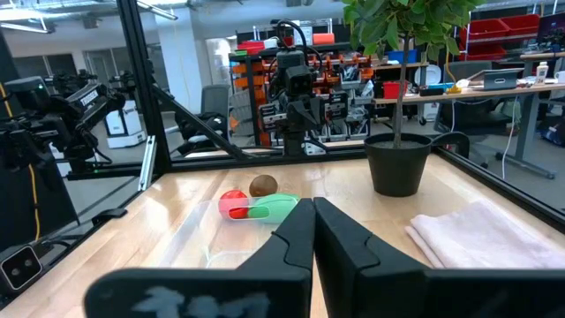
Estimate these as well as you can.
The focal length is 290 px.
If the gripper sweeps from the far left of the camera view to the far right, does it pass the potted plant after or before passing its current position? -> After
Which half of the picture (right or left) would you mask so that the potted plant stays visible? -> Left
